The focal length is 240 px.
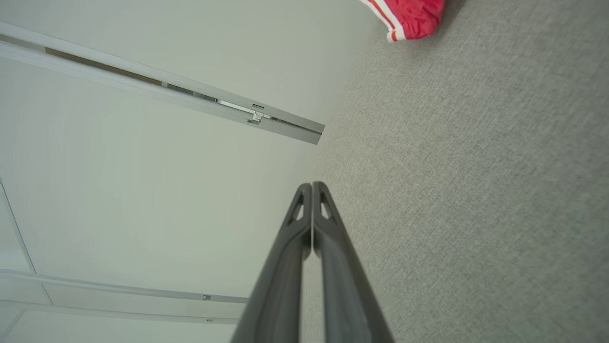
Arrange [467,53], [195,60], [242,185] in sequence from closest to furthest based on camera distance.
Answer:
[467,53] → [195,60] → [242,185]

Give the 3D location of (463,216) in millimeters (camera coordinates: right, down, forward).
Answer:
(103, 30, 150)

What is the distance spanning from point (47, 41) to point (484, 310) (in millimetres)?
956

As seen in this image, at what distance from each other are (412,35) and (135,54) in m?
0.700

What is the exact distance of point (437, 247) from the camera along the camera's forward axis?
0.533ft

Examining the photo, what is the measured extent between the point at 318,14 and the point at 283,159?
44.4 centimetres

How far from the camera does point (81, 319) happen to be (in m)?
1.038

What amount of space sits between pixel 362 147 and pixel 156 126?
690 millimetres

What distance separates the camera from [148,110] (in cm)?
68.9

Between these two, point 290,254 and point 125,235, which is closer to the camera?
point 290,254

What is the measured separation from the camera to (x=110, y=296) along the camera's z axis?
105.3cm

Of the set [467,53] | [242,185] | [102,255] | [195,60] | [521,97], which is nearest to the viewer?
[521,97]

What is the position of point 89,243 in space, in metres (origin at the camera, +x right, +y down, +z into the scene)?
(-0.870, 0.301, 0.928)

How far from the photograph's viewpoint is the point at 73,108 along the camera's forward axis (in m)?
0.654

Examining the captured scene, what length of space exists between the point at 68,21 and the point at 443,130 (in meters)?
0.852

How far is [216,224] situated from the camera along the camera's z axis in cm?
95.9

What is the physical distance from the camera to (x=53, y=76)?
1.973 feet

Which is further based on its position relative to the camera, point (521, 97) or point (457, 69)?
point (457, 69)

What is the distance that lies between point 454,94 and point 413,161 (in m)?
0.059

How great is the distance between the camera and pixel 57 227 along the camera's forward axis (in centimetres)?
86.6

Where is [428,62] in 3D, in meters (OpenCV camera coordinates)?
(0.114, -0.097, 0.211)

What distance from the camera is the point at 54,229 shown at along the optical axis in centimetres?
86.8

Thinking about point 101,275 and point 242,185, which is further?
point 101,275
